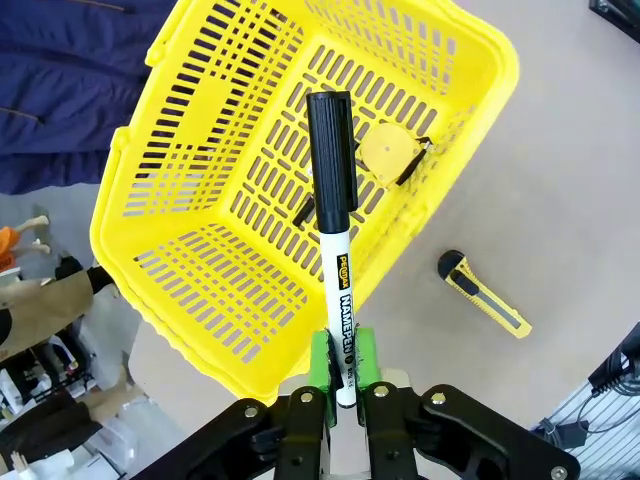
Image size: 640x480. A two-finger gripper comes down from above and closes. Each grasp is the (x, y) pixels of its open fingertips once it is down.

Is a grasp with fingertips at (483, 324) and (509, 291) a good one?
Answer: Yes

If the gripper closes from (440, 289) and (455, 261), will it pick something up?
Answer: No

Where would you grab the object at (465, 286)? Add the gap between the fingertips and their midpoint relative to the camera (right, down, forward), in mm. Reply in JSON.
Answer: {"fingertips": [[474, 309], [492, 283]], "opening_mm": 38, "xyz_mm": [193, 63, 391]}

